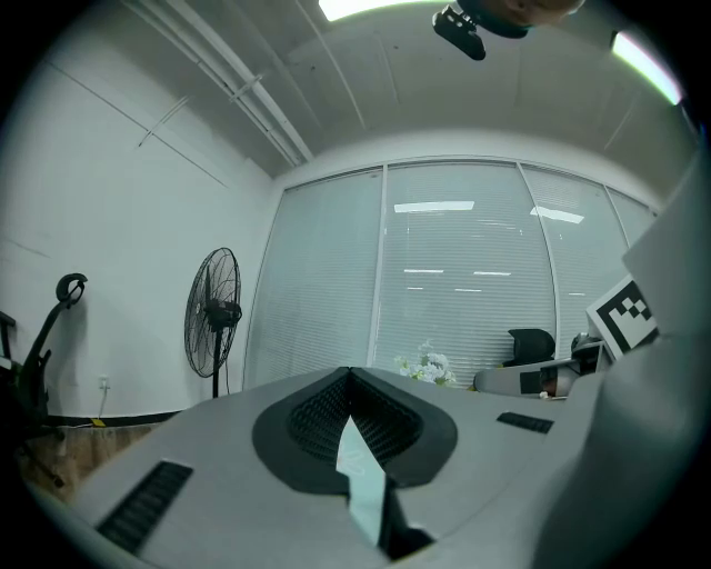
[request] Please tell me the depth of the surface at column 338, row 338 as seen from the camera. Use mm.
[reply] 1009 millimetres
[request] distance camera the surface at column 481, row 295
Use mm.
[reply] 788 millimetres
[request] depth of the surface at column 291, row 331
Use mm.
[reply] 1143 millimetres
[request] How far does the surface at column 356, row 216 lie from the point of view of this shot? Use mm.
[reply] 1183 millimetres
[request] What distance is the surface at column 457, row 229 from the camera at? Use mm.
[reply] 911 millimetres
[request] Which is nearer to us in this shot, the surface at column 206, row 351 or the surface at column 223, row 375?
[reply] the surface at column 206, row 351
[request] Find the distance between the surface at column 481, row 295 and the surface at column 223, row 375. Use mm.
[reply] 1934 millimetres
